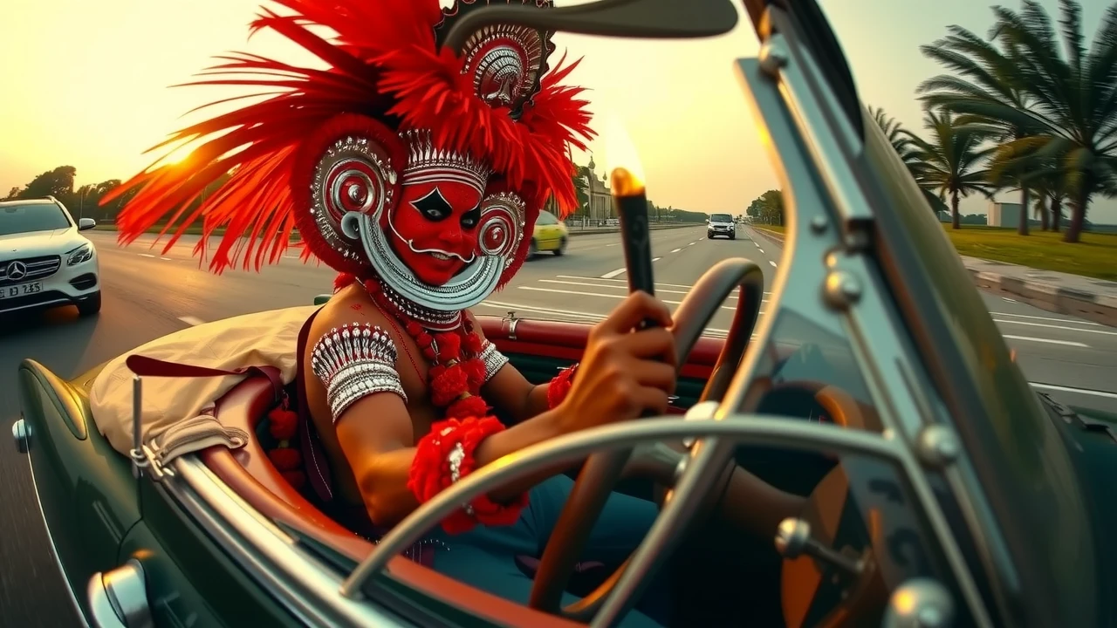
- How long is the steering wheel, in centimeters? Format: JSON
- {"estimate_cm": 40.3}
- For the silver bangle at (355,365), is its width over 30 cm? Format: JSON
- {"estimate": false}
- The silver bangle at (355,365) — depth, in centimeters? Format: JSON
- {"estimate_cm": 121.9}
